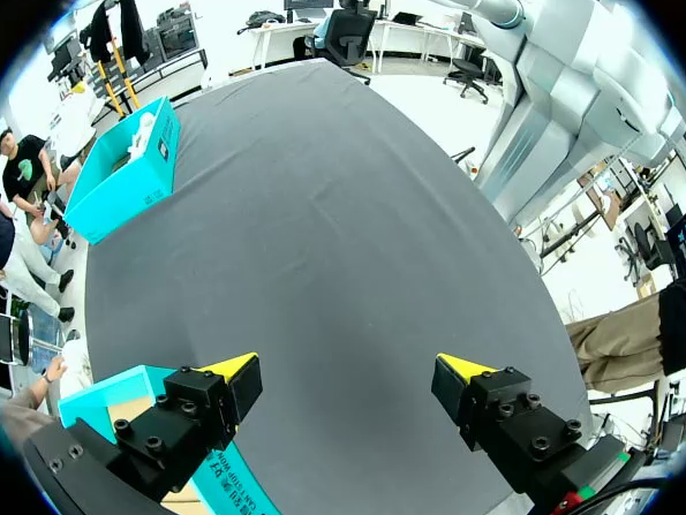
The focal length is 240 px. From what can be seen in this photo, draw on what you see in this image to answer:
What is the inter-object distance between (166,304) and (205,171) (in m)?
0.319

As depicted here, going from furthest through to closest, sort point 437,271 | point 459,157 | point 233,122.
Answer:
point 459,157 → point 233,122 → point 437,271

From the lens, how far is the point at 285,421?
28.2 cm

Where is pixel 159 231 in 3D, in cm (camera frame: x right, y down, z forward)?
(-39.0, -6.0, 40.9)

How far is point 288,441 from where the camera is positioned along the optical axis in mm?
268

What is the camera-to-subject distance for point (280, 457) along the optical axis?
25.4 cm

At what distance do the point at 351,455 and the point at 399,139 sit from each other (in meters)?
0.660

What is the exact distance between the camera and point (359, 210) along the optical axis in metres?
0.444

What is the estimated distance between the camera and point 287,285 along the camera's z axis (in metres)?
0.375

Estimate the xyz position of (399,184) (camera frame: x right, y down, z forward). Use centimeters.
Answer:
(11.6, -15.1, 47.8)

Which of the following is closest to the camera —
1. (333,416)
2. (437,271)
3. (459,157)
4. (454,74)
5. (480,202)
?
(333,416)

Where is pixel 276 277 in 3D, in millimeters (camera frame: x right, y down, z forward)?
(-107, 31, 380)

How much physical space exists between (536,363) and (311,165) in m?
0.614

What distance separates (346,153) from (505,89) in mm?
614

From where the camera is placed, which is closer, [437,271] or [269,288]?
[269,288]

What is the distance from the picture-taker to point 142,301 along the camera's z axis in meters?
0.342

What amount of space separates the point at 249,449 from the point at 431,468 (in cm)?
27.8

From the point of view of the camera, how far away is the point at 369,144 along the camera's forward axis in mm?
534

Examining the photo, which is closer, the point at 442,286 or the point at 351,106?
the point at 442,286

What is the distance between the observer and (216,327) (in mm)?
336

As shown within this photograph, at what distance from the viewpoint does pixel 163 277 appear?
36.7 centimetres

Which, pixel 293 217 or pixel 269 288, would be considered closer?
pixel 269 288

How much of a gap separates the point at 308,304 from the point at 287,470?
0.871 feet
